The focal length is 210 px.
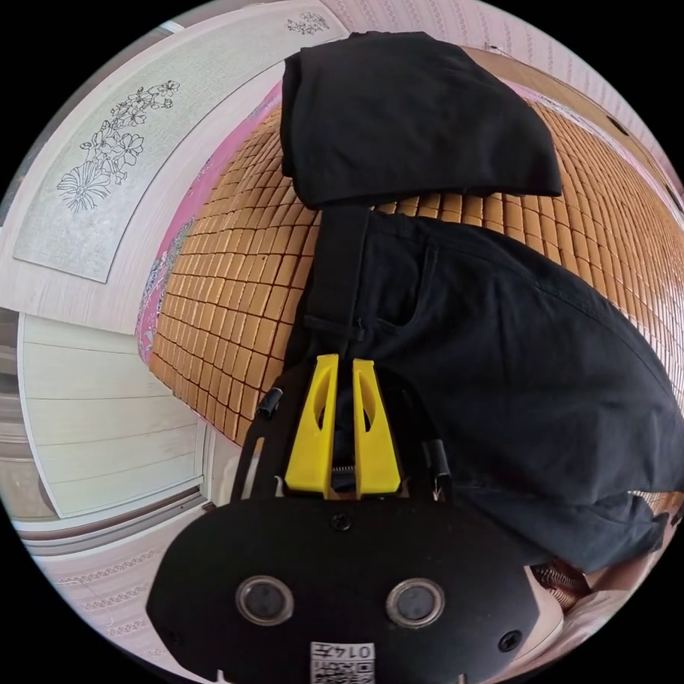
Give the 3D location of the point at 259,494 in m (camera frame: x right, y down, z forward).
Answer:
(-0.026, 0.047, 0.053)

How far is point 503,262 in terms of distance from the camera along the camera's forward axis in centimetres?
14.7

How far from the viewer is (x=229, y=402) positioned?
219 mm

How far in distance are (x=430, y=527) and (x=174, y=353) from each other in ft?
1.237

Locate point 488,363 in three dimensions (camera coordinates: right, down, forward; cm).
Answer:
(11.5, 1.6, 14.2)

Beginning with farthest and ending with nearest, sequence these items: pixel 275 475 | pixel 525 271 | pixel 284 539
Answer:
pixel 525 271 > pixel 275 475 > pixel 284 539

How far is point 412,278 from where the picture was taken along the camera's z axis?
160 mm

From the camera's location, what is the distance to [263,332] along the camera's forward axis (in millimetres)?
214

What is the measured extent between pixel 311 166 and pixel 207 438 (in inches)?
43.35

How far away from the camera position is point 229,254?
252mm

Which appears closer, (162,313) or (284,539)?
(284,539)

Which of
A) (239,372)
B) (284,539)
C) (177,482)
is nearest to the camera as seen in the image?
(284,539)

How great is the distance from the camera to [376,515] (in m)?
0.043

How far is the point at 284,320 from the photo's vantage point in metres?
0.209

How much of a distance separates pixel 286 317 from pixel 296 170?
13.6 centimetres

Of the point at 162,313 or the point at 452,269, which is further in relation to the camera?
the point at 162,313

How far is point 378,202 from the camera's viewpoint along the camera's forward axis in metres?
0.172

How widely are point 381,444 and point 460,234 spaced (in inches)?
7.31

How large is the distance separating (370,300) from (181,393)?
11.65 inches

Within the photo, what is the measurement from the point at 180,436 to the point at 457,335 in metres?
1.040

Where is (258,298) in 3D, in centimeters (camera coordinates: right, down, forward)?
(-9.2, -4.9, 22.2)

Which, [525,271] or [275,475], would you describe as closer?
[275,475]

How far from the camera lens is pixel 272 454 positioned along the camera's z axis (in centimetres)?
6.5
